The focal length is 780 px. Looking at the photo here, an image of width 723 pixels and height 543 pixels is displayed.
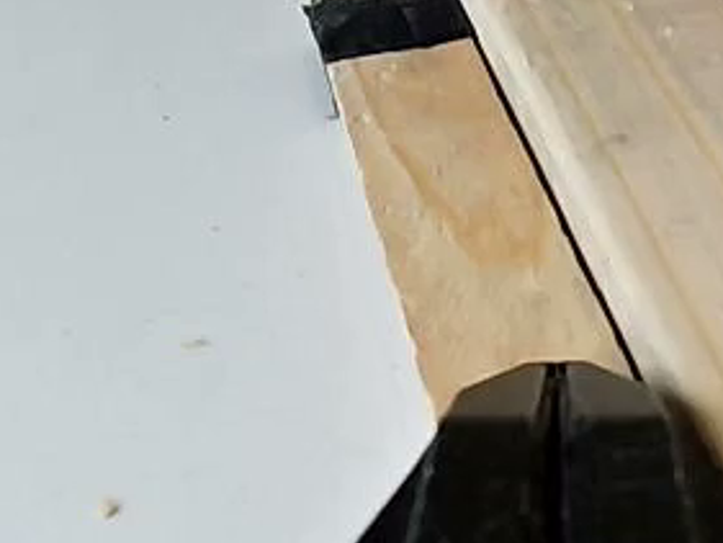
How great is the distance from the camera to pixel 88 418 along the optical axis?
0.118 meters

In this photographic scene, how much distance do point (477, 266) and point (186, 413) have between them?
45 mm

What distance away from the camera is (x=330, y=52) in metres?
0.143

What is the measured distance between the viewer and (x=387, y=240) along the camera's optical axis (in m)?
0.113

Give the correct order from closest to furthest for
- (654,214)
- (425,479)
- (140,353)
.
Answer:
(425,479)
(654,214)
(140,353)

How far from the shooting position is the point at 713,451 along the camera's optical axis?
7.2cm

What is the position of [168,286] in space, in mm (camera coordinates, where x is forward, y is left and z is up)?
(130, 29, -3)

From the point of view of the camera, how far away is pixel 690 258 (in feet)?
0.286

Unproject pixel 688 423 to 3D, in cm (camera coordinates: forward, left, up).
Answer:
(7.7, -3.4, -1.6)

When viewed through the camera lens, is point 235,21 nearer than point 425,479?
No

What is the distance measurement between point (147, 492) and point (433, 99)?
0.071m

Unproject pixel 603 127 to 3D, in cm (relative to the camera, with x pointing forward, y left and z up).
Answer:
(10.4, -3.3, 2.0)

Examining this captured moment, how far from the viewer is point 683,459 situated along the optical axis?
0.068 m

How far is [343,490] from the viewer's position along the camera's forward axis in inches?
4.01

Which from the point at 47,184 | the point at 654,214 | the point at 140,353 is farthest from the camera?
the point at 47,184

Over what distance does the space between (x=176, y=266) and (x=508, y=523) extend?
83 millimetres

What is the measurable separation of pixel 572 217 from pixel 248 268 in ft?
0.175

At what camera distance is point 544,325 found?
0.094m

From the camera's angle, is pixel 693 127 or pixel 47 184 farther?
pixel 47 184

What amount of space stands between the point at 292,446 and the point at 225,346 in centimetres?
2.1

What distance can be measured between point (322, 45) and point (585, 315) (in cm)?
7.5

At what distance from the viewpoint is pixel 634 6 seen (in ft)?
0.387
